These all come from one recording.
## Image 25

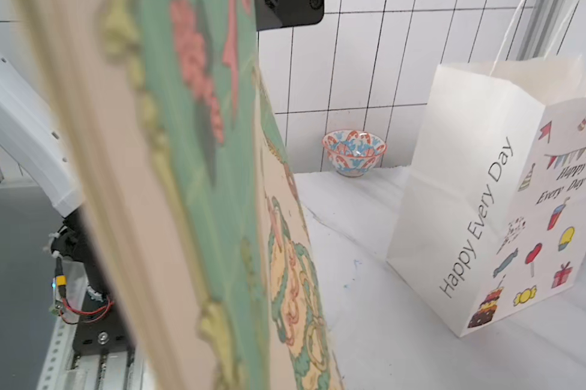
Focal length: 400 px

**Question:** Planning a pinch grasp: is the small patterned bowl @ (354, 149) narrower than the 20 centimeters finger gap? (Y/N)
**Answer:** Y

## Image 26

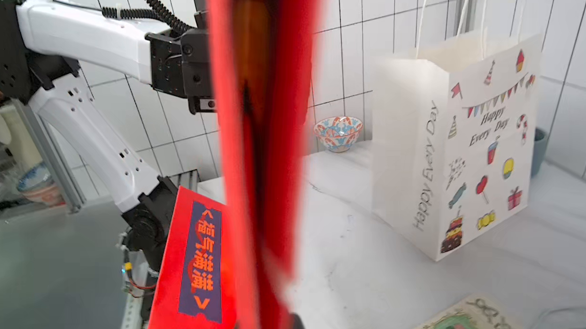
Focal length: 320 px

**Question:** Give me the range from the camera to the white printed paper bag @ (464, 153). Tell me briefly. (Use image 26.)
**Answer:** Estimated at 42.7 centimeters.

